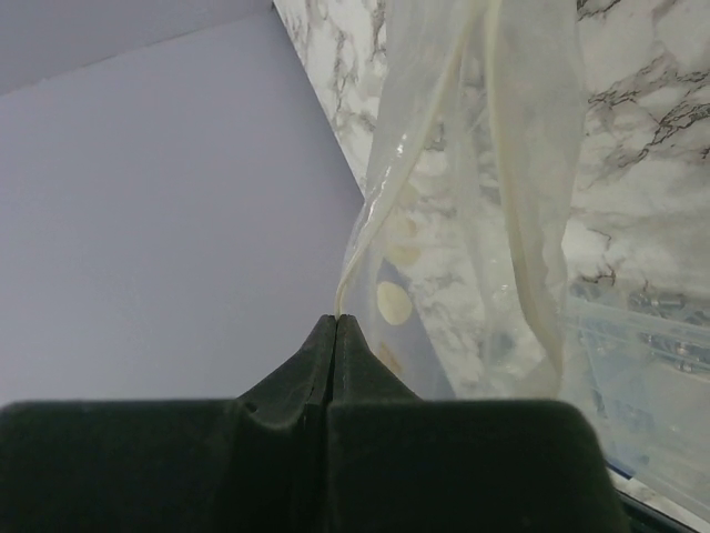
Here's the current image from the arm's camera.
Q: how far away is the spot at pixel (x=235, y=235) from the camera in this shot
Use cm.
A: 67.1
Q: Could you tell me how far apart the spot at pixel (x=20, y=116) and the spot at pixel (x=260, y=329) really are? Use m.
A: 0.452
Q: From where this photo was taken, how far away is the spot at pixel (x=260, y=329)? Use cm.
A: 67.4
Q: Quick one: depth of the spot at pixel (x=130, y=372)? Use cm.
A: 62.6
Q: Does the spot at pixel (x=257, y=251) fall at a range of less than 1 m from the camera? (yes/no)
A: yes
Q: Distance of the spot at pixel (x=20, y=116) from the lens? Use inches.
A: 23.8
